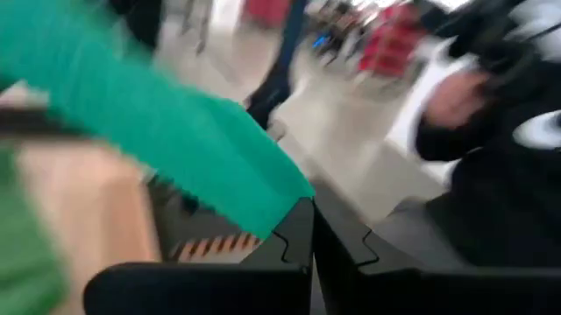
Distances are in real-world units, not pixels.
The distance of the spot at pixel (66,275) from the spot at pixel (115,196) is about 5 inches.
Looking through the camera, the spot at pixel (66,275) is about 11 inches away.
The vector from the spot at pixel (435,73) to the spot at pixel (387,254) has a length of 133 inches.
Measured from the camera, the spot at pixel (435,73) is 115 inches away.
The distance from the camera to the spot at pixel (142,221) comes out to 15 inches.
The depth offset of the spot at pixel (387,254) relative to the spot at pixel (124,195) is -13 inches.
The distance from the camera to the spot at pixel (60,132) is 18 inches.
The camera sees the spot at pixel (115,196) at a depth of 15 inches.
